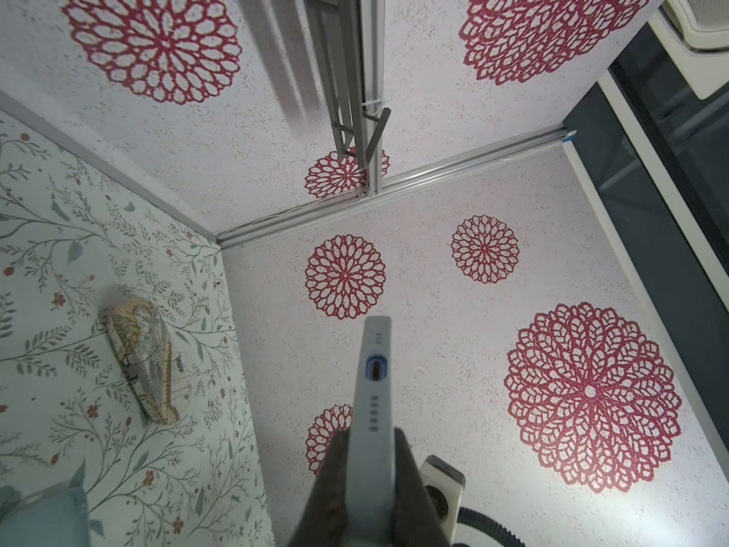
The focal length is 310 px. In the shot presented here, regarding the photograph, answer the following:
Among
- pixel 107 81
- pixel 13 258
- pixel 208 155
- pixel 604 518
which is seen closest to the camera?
pixel 13 258

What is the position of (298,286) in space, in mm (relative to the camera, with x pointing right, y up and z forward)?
(-167, -30, 775)

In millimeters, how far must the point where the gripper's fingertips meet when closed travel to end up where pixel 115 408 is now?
381

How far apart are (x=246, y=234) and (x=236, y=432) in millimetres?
421

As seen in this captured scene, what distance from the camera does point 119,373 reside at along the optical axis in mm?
361

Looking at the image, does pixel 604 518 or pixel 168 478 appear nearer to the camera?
pixel 168 478

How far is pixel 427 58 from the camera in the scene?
0.474 metres

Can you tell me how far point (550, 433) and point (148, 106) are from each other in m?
0.928

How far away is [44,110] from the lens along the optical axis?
14.27 inches

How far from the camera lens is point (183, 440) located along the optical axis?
16.91 inches

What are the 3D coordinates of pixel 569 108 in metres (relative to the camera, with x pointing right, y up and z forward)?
(0.500, 0.377, 0.730)

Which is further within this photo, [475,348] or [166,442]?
[475,348]

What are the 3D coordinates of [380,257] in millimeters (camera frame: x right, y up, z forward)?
(39, 37, 774)

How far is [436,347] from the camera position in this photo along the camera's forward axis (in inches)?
28.56

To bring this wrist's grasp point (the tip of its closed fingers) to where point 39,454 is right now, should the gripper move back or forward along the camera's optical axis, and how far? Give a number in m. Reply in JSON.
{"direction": "forward", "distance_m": 0.166}

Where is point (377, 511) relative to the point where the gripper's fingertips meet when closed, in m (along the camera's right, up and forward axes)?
(0.000, 0.004, -0.032)

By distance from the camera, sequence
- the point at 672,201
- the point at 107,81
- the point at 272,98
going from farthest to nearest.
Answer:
the point at 672,201
the point at 272,98
the point at 107,81

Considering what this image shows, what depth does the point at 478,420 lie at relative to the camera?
690 millimetres

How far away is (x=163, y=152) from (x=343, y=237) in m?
0.406

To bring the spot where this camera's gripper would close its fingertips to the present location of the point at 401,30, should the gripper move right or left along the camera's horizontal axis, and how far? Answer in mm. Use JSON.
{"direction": "right", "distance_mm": 49}

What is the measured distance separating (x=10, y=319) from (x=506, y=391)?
790 mm

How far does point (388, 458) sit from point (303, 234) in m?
0.760

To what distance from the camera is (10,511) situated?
0.234m

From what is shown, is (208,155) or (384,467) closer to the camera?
(384,467)

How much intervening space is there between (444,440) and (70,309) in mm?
683

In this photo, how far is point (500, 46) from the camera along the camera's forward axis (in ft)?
1.616

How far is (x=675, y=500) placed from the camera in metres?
0.635
